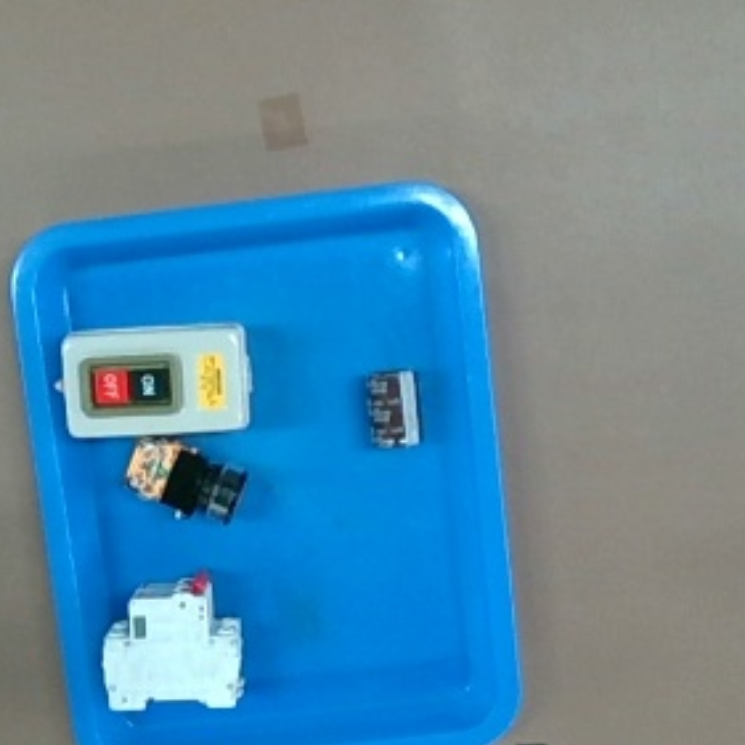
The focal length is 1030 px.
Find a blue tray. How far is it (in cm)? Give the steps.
Pixel: (359, 563)
Endpoints: (44, 512), (497, 460)
Size in pixels = √((497 - 44)² + (512 - 460)²) = 456 px
True size ≈ 25.8 cm
Distance from the camera = focal length × true size / size in pixels = 1030 × 25.8 / 456 = 58.3 cm
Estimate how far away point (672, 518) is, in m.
0.612
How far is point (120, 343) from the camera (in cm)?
55.4
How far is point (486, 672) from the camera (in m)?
0.601
